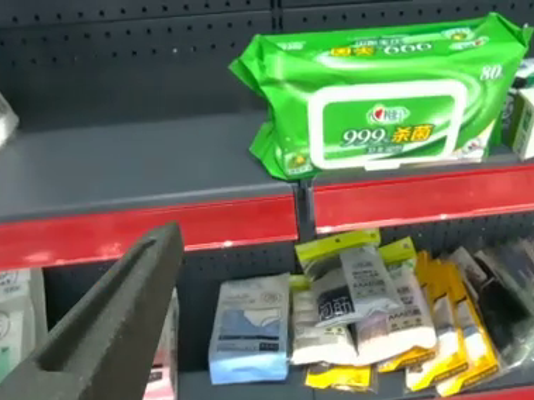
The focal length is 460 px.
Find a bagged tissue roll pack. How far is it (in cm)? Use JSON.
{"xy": [248, 340], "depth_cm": 76.0}
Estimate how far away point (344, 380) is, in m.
0.77
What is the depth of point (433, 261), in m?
0.93
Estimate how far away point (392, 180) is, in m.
0.40
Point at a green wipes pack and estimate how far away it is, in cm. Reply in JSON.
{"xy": [383, 96], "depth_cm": 34.2}
